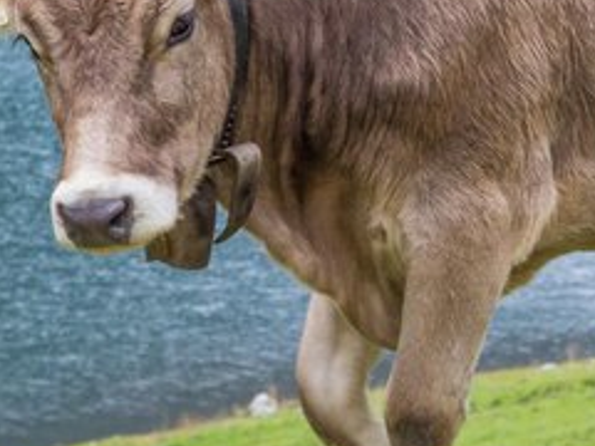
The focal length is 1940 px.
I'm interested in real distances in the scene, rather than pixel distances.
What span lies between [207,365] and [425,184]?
111ft

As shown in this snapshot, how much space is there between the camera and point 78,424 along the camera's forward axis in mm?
36017

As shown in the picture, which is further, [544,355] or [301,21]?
[544,355]

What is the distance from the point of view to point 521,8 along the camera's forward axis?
6615 mm

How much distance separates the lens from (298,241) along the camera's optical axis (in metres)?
6.73

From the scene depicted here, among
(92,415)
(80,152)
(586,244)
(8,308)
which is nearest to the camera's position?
(80,152)

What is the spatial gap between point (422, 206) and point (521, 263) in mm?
725

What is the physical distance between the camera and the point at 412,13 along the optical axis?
21.2 feet

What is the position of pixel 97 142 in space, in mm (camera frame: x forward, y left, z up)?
(5864, 598, 243)

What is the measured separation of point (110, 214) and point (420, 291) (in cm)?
117

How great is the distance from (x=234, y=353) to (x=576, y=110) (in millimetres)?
34426

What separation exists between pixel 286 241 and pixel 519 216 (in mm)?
821

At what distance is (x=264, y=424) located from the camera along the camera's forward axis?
99.9 ft

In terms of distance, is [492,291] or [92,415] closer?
[492,291]

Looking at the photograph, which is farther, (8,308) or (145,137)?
(8,308)

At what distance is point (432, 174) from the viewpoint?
6.39 meters

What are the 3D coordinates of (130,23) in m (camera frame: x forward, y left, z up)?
(5.98, 0.51, 0.61)

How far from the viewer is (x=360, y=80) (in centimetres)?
645

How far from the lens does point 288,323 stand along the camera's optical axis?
4405 centimetres

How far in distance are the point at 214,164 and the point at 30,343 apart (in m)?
36.7

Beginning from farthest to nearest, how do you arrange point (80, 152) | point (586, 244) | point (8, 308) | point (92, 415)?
point (8, 308)
point (92, 415)
point (586, 244)
point (80, 152)

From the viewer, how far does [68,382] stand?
39291 mm

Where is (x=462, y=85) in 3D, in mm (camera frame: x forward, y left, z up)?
(6425, -548, 458)
